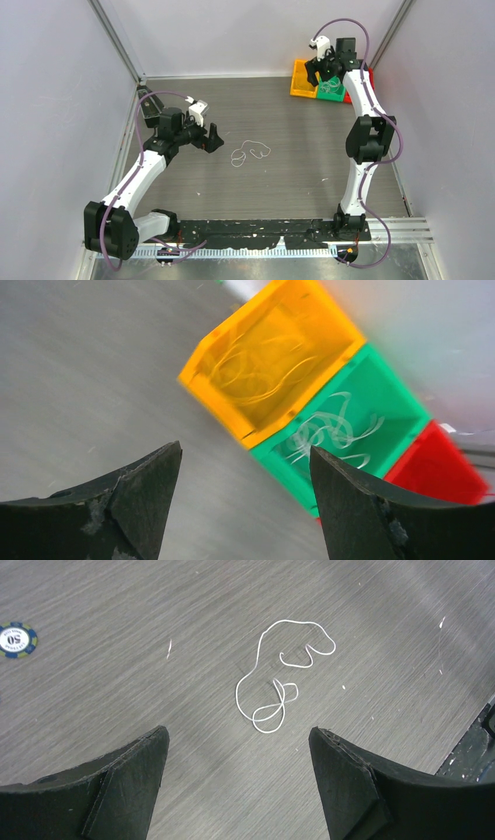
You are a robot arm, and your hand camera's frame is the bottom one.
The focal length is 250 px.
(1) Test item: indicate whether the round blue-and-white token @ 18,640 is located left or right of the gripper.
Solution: Left.
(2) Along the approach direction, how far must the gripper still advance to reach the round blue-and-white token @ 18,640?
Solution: 14.1 centimeters.
